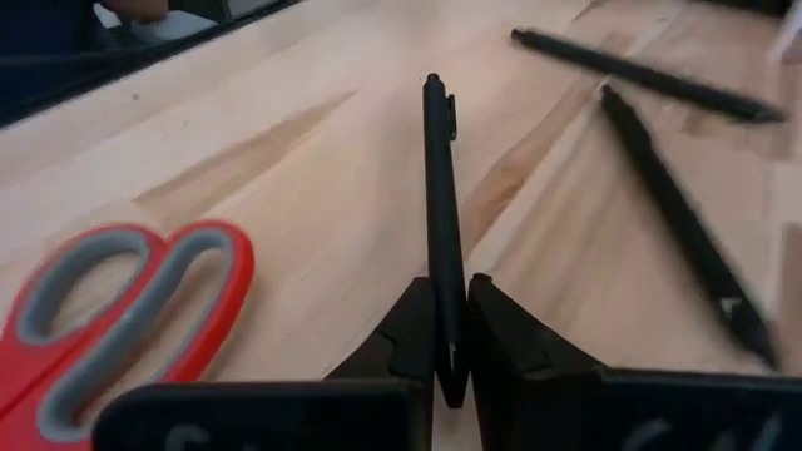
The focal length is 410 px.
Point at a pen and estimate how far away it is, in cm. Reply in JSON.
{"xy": [733, 307], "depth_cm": 12.0}
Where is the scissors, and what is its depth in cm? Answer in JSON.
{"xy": [59, 367], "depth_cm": 10.5}
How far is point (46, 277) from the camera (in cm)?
12.7
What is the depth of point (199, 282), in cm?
13.4
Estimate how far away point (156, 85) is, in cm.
22.9
